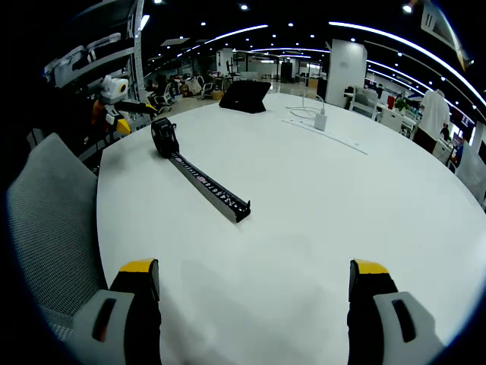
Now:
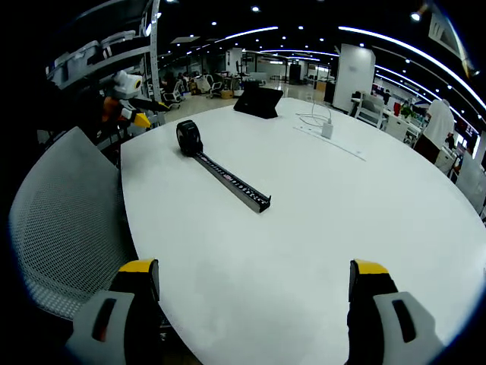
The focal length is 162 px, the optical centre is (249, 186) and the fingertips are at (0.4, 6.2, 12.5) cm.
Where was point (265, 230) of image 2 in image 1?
[243, 241]
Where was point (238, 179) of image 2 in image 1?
[212, 182]
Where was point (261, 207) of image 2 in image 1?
[239, 216]
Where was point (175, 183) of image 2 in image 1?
[146, 188]
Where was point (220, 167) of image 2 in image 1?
[194, 168]
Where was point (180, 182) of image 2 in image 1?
[151, 187]
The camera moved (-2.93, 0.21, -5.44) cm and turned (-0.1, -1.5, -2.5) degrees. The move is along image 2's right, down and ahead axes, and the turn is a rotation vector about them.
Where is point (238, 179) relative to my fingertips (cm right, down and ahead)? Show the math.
In image 1: (212, 182)
Lens distortion: small
Corrected for the turn = (212, 182) rotated by (0.1, 1.5, 2.5) degrees = (217, 180)
Parallax in x = 217 - 238 = -21 px
Pixels from centre = 217 - 249 = -32 px
Depth = (focal length * move right - pixels from centre * move ahead) / parallax = (162 * (-2.93) - (-32) * (-5.44)) / (-21) = (-474.66 - 174.08) / (-21) = -648.74 / (-21) = 30.9 cm
Right of the camera = (x - centre x) * depth / focal length = (238 - 249) * 30.9 / 162 = -2.1 cm
Down from the camera = (y - centre y) * depth / focal length = (179 - 186) * 30.9 / 162 = -1.3 cm
From the fingertips = (right, down, depth) - fingertips = (-2.1, -1.3, 30.9) - (0.4, 6.2, 12.5) = (-2.5, -7.5, 18.4) cm
Between the fingers? no
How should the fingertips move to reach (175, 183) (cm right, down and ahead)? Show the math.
In image 1: (146, 188)
Lens distortion: too large to triangulate
Depth ≈ 31.7 cm
Right of the camera ≈ -15.6 cm
Down from the camera ≈ -0.6 cm
From the fingertips = (right, down, depth) - fingertips = (-15.6, -0.6, 31.7) - (0.4, 6.2, 12.5) = (-16.0, -6.8, 19.2) cm
Between the fingers? no
